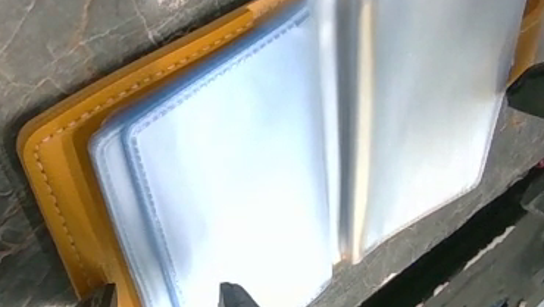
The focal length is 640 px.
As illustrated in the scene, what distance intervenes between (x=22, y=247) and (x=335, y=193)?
0.093 meters

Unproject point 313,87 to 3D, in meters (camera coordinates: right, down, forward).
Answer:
(0.009, -0.016, 0.159)

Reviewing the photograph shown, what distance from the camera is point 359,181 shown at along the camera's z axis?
188 mm

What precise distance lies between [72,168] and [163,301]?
0.153ft

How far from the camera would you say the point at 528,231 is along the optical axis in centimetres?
36.2

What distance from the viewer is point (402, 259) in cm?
26.3

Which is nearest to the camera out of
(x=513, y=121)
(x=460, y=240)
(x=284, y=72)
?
(x=284, y=72)

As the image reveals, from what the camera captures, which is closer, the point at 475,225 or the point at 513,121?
the point at 513,121

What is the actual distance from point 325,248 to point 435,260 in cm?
12.5

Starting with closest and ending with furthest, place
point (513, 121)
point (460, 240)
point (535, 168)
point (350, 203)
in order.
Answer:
point (350, 203) → point (513, 121) → point (460, 240) → point (535, 168)

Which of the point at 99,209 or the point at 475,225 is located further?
the point at 475,225

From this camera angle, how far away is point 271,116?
5.97 inches

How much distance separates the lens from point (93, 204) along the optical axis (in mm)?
128

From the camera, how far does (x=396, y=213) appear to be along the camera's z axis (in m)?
0.212

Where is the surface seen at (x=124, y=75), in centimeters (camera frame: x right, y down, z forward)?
(-2.9, -1.5, 12.3)

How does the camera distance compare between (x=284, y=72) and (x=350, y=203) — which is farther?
(x=350, y=203)

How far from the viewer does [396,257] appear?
0.847 ft

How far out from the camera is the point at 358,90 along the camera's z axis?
16.8cm

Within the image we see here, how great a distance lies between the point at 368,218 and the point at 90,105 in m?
0.107

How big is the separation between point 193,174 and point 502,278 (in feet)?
0.895

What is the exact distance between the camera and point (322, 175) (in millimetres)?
177

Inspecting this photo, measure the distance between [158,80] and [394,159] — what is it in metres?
0.090

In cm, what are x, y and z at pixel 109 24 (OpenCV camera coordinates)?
(-3.1, -2.4, 12.0)
